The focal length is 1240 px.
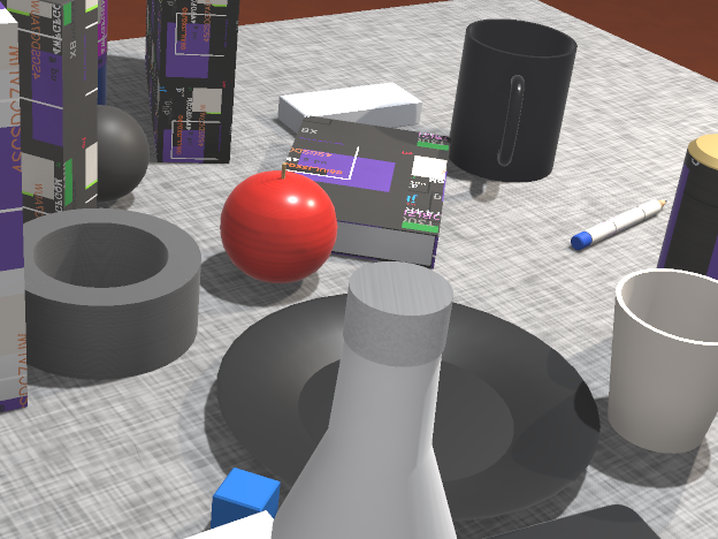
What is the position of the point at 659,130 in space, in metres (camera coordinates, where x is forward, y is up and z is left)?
(1.109, 0.125, -0.271)

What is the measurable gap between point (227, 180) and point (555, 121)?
26.0 centimetres

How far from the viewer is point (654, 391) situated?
663mm

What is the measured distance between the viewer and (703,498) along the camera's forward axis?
65.5cm

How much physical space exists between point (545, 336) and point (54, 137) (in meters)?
0.33

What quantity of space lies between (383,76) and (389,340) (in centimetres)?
83.1

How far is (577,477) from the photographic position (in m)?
0.63

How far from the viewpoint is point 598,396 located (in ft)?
2.39

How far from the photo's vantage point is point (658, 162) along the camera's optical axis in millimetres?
1044

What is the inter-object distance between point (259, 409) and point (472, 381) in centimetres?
13.3

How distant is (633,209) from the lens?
93.3 centimetres

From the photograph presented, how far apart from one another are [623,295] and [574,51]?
12.58 inches

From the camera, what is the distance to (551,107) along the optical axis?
954mm

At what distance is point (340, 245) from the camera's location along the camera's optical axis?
842 mm

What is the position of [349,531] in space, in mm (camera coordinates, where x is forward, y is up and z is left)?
(368, -78, 3)

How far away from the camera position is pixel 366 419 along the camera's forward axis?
0.36m

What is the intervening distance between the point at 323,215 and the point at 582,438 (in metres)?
0.22

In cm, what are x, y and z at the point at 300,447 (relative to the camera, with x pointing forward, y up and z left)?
(64.2, -9.2, 3.0)
